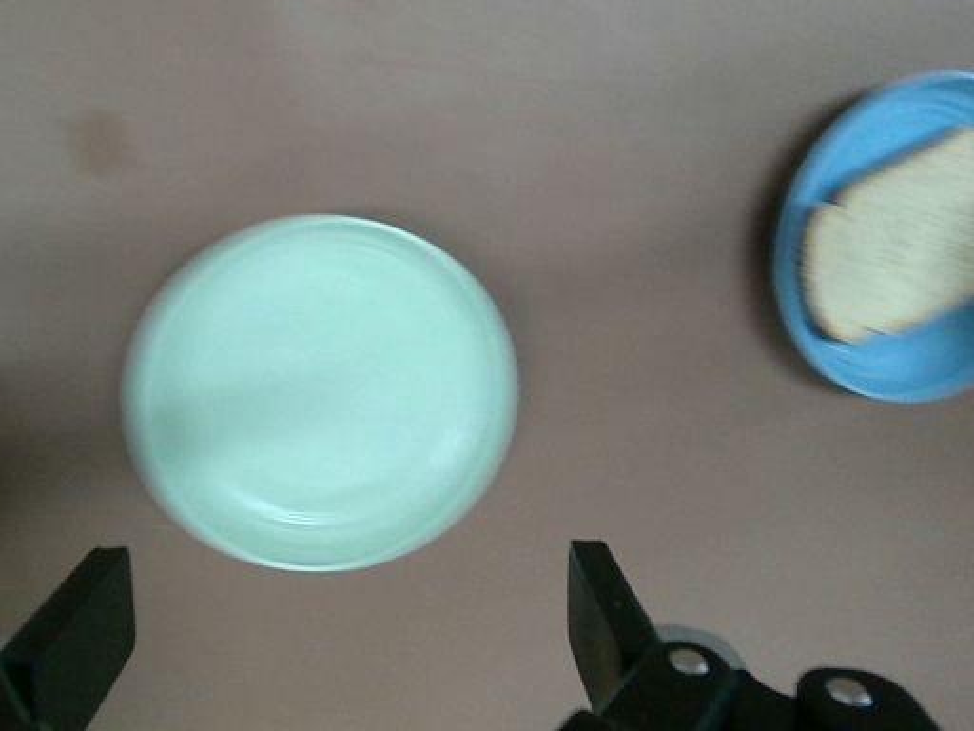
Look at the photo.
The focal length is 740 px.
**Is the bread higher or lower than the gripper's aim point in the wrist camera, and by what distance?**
up: 0.059 metres

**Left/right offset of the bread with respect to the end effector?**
right: 0.313 metres

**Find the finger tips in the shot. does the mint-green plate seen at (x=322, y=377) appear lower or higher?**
higher

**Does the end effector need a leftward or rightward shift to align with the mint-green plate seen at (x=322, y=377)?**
left

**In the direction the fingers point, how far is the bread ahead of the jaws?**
approx. 0.284 metres

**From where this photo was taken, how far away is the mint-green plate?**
approx. 0.407 metres

